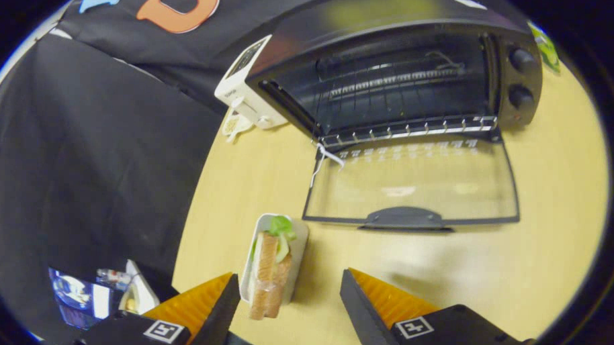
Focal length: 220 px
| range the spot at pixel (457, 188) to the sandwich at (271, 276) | 22.3 cm |
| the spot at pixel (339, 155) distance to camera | 31.6 cm |
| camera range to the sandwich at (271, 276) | 17.3 cm |
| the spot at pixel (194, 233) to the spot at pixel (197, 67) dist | 61.6 cm |
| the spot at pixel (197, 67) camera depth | 58.9 cm |
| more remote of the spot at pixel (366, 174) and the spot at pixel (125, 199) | The spot at pixel (125, 199) |
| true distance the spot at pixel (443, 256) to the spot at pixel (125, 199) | 94.3 cm |
